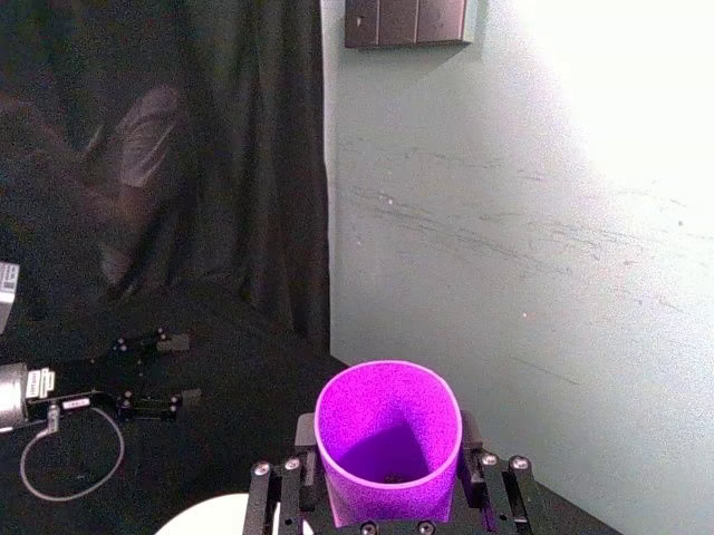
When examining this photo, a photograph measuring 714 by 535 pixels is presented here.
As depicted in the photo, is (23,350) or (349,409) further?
(23,350)

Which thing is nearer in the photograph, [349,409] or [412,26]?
[349,409]

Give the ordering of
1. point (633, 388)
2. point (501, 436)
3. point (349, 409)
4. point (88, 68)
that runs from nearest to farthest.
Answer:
point (349, 409)
point (633, 388)
point (88, 68)
point (501, 436)

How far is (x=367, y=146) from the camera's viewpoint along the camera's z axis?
35.81 inches

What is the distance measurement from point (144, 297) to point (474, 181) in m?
0.65

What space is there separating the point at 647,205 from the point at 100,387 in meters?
0.69

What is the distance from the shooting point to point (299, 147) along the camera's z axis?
932 millimetres

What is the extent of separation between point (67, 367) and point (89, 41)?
22.04 inches

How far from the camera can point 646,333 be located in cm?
62.5

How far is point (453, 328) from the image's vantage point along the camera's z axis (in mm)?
865

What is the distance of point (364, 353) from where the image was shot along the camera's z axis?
3.553 ft

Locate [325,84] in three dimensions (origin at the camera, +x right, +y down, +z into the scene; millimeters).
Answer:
(-67, -395, 939)

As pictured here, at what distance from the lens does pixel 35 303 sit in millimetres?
766

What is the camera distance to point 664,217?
0.57 meters

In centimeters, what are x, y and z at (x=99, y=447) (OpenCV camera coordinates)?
(-30.3, 21.2, 51.4)

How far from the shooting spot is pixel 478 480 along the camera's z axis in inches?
5.35

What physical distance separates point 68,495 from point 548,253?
0.71 metres
